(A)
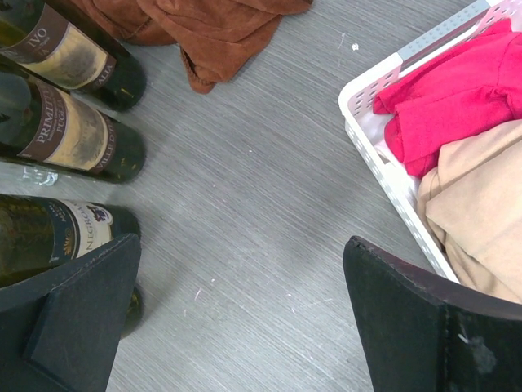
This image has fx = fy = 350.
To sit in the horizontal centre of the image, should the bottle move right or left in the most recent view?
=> Right.
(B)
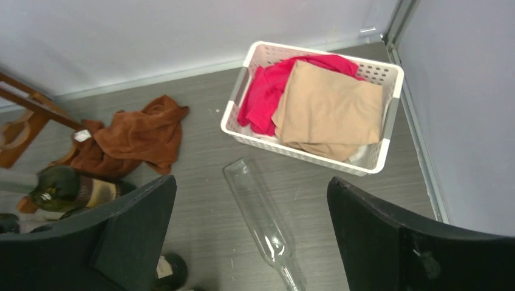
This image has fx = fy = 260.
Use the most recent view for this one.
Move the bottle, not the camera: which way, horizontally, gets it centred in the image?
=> Right.
